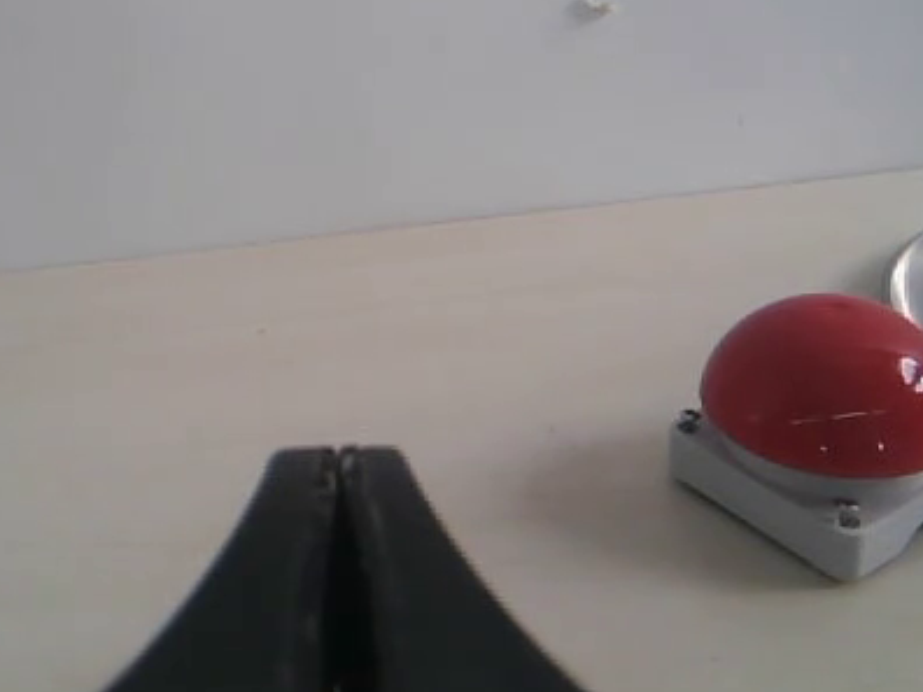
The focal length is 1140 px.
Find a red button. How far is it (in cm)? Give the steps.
Pixel: (826, 383)
Edges: (835, 294), (835, 474)
Span in the image = 474 - 294 = 180 px
Physical span ≈ 6.7 cm
Depth = focal length × physical span / span in the image = 1140 × 6.7 / 180 = 42.4 cm
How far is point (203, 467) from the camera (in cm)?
50.7
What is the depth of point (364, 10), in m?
0.64
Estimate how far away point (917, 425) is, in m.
0.39
